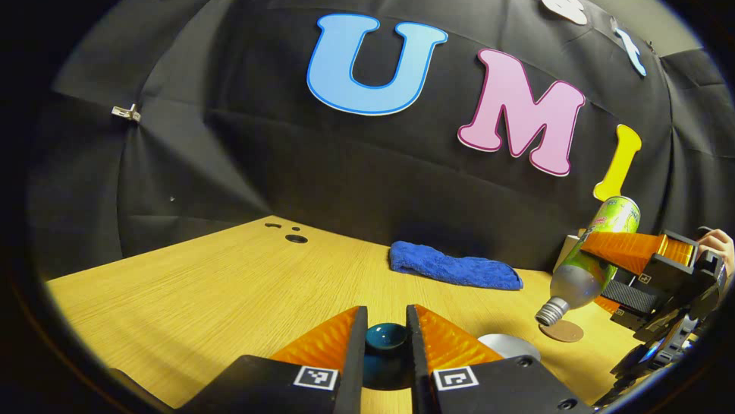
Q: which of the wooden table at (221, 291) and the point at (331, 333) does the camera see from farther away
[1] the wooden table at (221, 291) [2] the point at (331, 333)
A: [1] the wooden table at (221, 291)
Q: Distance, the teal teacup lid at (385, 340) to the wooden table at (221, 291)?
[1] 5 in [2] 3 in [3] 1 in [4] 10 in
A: [4] 10 in
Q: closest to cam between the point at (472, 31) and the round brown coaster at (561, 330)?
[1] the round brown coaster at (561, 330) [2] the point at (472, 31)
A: [1] the round brown coaster at (561, 330)
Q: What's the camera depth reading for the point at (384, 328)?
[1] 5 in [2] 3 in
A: [1] 5 in
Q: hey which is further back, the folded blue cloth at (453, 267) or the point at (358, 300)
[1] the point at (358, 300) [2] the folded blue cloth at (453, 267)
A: [2] the folded blue cloth at (453, 267)
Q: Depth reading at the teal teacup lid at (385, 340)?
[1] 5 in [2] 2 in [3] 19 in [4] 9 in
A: [1] 5 in
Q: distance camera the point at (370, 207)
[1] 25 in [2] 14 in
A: [1] 25 in
